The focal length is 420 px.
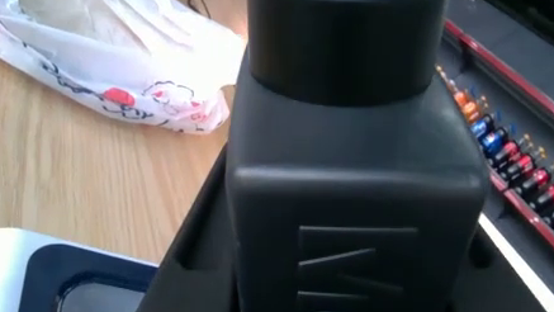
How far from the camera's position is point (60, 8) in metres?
0.40

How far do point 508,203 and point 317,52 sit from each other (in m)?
2.44

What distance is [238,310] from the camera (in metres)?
0.08

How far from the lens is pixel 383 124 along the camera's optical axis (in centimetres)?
6.5

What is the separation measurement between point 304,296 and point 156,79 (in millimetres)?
340

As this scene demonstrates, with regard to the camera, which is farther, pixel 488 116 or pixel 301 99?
pixel 488 116

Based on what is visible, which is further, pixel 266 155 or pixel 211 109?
pixel 211 109

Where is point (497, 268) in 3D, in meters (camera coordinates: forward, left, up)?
(0.080, -0.043, -0.022)

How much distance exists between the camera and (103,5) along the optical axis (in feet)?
1.57

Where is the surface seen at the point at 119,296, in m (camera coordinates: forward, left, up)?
(0.143, 0.054, -0.048)

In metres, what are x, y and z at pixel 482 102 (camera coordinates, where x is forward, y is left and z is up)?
(2.480, -1.250, 0.327)

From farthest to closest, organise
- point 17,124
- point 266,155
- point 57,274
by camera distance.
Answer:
1. point 17,124
2. point 57,274
3. point 266,155

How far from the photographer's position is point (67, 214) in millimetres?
240

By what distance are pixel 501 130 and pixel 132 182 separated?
95.32 inches

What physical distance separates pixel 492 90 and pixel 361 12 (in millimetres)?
2820

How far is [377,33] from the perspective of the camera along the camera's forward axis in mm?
62

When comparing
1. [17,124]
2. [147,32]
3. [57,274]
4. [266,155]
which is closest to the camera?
[266,155]

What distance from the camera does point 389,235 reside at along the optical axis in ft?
0.20

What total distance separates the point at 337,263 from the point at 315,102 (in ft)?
0.09

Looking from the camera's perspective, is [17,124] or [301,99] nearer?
[301,99]

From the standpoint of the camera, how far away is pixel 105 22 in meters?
0.46

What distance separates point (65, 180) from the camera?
0.26m

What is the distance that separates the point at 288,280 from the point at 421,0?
0.159 feet
